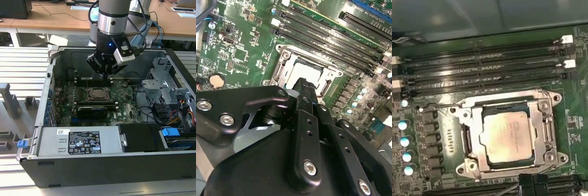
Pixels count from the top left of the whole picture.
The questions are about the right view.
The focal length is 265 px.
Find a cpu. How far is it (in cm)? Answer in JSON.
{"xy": [511, 137], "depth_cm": 23.1}
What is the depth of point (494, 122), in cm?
23.1
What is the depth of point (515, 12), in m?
0.173
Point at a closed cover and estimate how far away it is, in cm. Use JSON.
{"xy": [552, 128], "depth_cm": 23.4}
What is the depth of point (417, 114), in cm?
23.9
